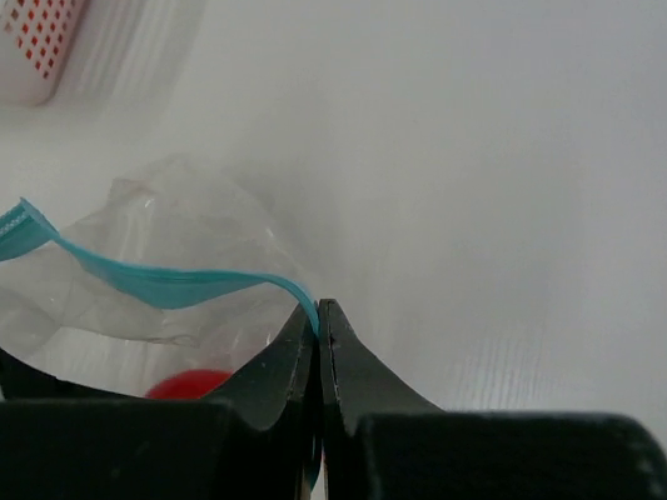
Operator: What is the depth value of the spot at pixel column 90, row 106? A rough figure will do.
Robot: 0.36 m
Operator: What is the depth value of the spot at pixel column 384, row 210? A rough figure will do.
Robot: 0.32 m
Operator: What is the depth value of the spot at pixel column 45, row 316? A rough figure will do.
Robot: 0.34 m
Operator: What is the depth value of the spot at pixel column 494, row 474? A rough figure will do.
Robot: 0.03 m
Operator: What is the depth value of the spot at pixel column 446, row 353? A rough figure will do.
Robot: 0.30 m
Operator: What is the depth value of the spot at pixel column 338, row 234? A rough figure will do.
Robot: 0.32 m
